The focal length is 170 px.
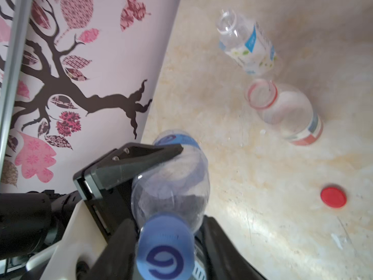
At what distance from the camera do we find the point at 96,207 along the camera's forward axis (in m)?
0.159

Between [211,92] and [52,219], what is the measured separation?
1.469 feet

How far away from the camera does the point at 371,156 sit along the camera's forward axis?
11.96 inches

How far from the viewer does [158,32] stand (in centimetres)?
68.2

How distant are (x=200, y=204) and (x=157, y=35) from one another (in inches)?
28.23

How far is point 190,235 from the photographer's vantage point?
0.311 feet

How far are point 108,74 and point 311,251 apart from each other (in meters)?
0.698

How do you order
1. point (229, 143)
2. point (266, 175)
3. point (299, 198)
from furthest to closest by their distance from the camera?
point (229, 143) > point (266, 175) > point (299, 198)

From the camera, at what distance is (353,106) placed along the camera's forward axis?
0.322m

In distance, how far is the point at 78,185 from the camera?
0.509 ft

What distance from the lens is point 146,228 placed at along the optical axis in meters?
0.093

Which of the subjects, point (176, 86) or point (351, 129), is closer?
point (351, 129)

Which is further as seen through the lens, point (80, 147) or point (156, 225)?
point (80, 147)

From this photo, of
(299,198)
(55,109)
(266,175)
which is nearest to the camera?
(299,198)

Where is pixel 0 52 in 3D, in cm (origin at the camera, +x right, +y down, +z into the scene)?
(-48.2, -21.0, 38.0)

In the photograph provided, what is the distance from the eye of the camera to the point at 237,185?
0.432 m

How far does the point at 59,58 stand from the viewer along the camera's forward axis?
474 mm

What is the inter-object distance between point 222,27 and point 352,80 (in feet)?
0.808

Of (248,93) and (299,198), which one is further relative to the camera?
(299,198)

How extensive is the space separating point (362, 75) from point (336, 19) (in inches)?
4.49

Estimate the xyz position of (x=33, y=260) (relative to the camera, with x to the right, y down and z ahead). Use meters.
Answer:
(-0.099, 0.073, 0.105)

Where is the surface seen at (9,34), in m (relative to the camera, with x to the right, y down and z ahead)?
(-0.457, -0.253, 0.379)

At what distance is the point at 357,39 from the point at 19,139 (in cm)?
83.1
